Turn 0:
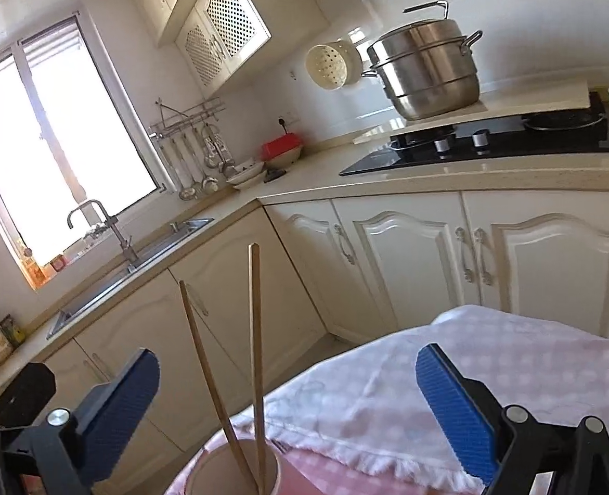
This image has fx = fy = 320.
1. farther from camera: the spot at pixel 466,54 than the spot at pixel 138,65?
Nope.
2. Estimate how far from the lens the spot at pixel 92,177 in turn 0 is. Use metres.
1.40 m.
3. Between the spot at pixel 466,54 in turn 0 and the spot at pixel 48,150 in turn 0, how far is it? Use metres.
1.84 m.
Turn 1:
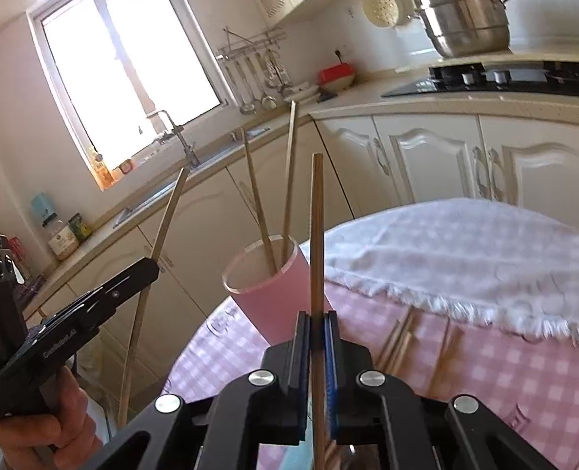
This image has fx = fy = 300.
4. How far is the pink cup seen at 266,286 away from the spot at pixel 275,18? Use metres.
1.75 m.
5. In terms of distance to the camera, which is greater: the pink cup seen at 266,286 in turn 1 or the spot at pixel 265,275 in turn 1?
The spot at pixel 265,275 in turn 1.
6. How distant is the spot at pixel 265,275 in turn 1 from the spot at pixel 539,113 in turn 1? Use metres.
0.57 m.
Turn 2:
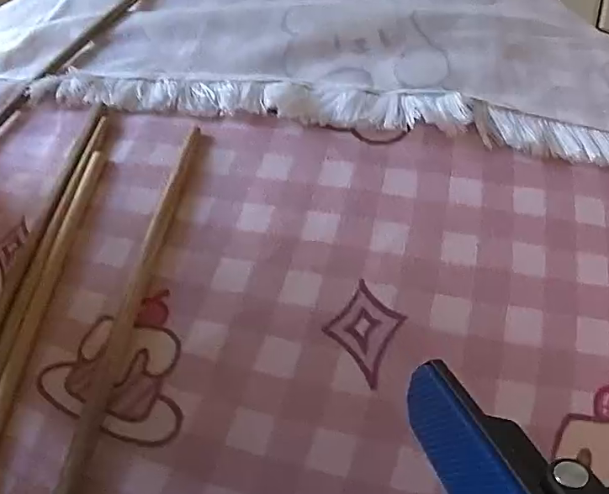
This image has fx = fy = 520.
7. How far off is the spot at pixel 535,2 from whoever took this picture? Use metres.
0.24 m.
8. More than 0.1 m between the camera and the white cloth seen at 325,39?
Yep.
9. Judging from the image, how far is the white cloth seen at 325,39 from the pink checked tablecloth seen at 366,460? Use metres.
0.19 m.
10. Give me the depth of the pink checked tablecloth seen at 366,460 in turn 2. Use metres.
0.14 m.
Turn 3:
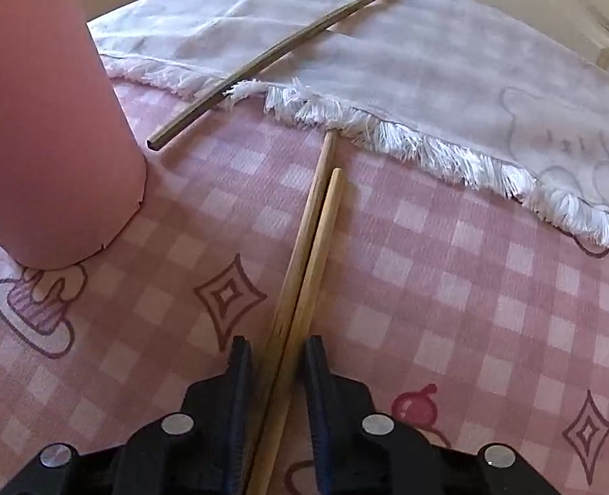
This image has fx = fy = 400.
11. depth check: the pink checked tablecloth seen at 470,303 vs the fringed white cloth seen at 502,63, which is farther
The fringed white cloth.
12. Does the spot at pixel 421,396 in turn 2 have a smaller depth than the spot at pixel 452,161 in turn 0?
Yep.
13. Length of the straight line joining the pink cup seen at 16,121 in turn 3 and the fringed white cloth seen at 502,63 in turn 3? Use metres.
0.25 m.
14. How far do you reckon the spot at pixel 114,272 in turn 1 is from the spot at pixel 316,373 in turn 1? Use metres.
1.24 m.
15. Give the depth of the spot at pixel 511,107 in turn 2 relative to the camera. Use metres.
0.20 m.
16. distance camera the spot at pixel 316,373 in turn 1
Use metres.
0.12 m.
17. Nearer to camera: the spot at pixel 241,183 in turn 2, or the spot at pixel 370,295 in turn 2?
The spot at pixel 370,295 in turn 2.
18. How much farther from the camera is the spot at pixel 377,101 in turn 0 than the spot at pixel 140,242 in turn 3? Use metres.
1.09 m.
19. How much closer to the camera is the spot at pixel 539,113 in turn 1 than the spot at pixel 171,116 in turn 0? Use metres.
1.12 m.
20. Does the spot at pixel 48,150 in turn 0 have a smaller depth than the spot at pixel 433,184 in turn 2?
Nope.
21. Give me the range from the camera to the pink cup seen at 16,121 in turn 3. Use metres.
0.09 m.
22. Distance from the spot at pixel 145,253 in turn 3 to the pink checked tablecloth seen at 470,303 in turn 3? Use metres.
0.12 m.
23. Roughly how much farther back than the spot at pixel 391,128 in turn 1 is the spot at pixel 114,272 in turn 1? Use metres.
0.24 m.
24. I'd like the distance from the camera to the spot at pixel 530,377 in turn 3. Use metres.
0.12 m.
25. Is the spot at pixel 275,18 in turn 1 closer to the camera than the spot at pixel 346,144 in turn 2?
Nope.
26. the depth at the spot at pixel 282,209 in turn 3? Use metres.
0.15 m.
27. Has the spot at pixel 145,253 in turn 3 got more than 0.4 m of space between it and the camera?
Nope.
